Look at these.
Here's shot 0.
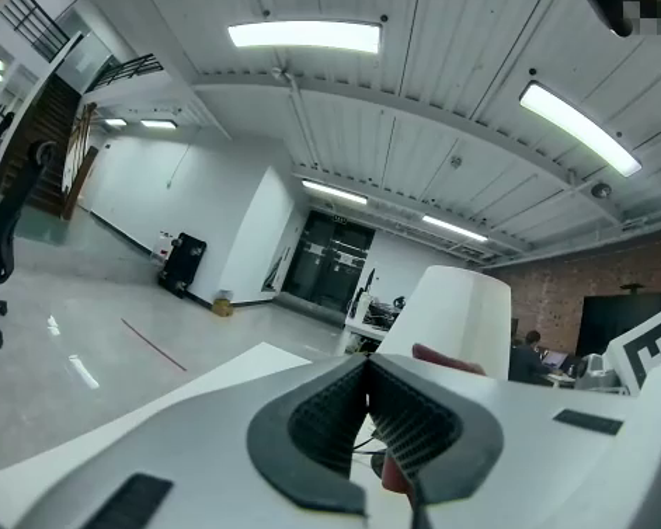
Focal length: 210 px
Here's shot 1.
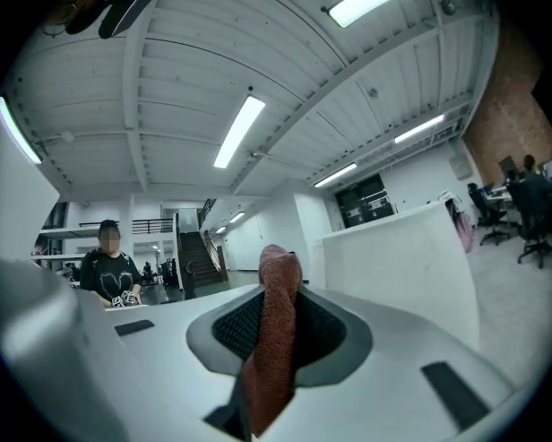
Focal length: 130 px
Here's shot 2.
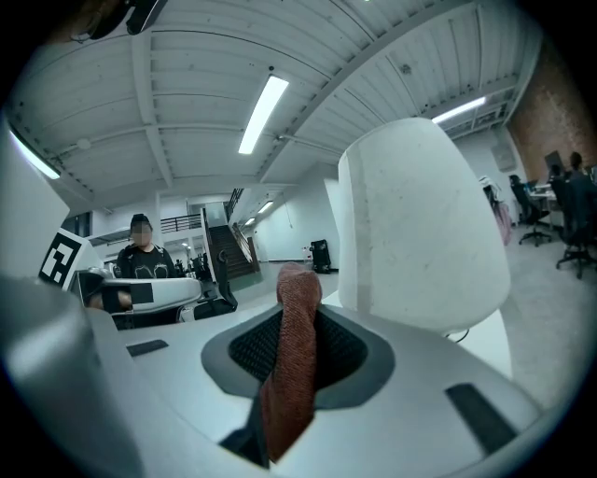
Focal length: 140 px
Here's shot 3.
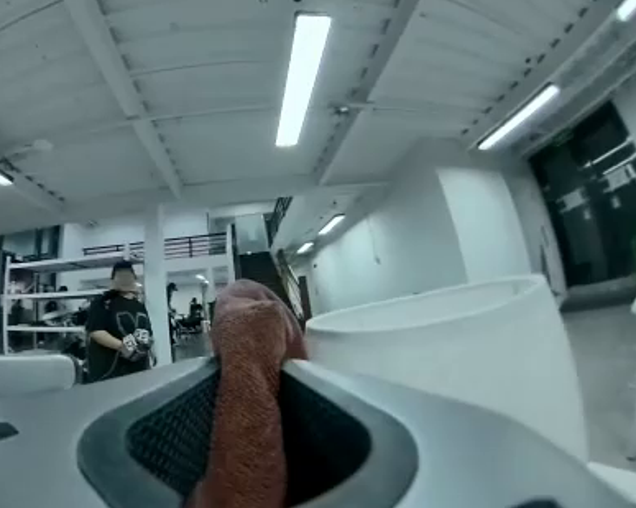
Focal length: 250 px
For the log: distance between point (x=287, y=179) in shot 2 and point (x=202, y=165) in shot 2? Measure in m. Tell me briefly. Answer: It comes to 2.21m.
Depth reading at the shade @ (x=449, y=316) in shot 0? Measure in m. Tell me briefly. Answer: Its depth is about 0.23m.
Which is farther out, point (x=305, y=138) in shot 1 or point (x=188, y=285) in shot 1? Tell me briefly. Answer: Point (x=305, y=138) in shot 1, it's more distant.
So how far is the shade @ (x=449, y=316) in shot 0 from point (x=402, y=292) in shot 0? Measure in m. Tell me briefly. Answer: The distance is about 4.02m.
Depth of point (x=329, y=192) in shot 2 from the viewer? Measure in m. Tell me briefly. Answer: 3.29m, roughly.
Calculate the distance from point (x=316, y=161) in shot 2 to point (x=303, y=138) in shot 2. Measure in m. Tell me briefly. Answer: Somewhere around 0.96m.
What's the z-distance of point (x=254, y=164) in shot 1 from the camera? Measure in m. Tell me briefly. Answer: I'd say 2.50m.
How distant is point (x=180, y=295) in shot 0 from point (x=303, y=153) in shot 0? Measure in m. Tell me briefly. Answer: Estimated: 2.92m.
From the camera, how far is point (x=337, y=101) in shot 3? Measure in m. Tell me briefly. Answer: I'd estimate 2.21m.
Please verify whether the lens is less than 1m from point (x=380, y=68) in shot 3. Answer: No
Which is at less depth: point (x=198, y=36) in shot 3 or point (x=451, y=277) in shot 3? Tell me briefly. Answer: Looks like point (x=198, y=36) in shot 3.
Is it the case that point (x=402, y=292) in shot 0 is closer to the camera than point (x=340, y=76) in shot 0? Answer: No
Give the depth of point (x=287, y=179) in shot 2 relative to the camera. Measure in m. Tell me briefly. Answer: 3.83m, roughly.
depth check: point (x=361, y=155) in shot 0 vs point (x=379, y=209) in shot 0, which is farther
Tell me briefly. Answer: Point (x=379, y=209) in shot 0 lies farther out.
